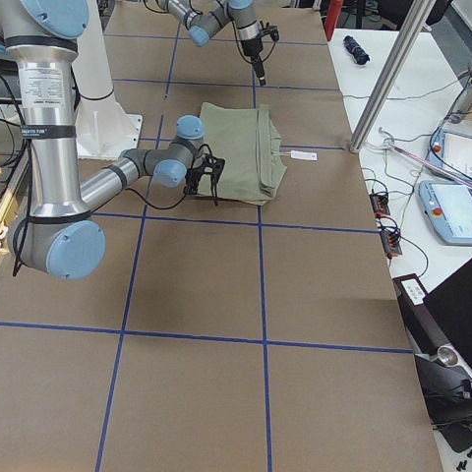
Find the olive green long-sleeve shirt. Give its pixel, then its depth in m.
(247, 140), 1.468 m
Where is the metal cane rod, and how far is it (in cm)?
(391, 144), 162.2 cm
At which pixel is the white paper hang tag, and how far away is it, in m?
(298, 154), 1.430 m
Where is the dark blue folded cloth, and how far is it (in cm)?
(358, 53), 197.7 cm
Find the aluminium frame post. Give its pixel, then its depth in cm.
(418, 16), 101.5 cm
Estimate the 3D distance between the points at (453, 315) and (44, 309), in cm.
110.7
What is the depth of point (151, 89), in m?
1.666
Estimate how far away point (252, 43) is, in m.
1.303
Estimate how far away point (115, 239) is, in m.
1.198
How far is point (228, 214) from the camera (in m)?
1.258
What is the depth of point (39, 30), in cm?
56.5
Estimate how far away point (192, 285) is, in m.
1.100
